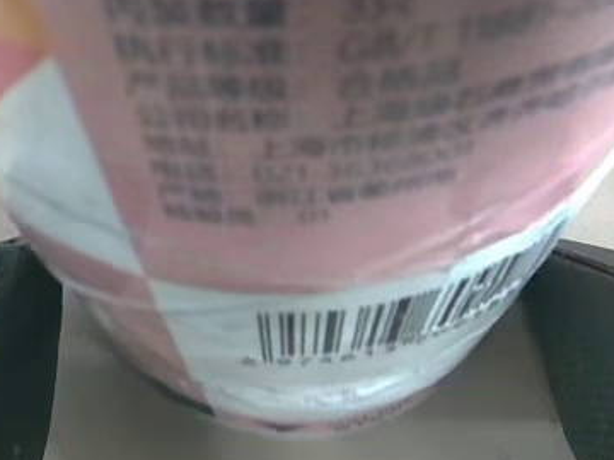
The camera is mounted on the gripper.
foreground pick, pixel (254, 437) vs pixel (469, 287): Pixel (469, 287)
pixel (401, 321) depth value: 0.063 metres
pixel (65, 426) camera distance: 0.086 metres
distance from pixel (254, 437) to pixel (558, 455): 0.039 metres
